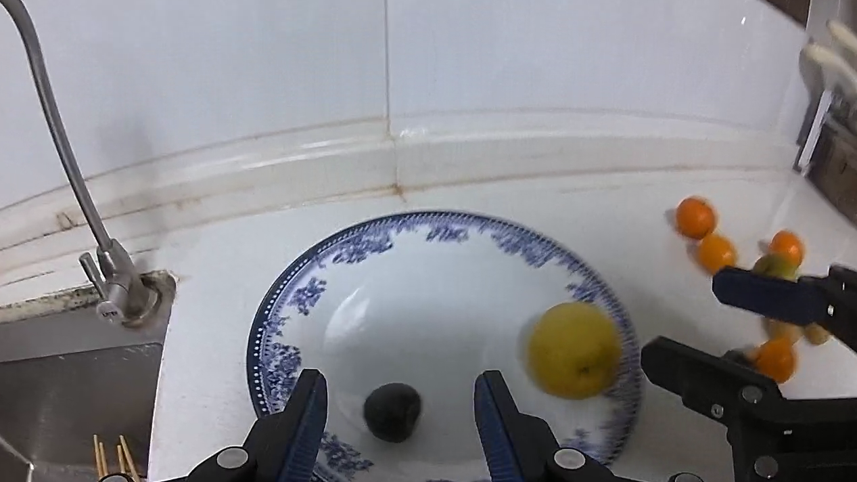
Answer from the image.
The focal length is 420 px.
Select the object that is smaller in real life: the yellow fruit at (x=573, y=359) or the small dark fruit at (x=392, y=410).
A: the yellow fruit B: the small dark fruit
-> B
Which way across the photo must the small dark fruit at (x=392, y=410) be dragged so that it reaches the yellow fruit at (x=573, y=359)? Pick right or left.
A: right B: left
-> A
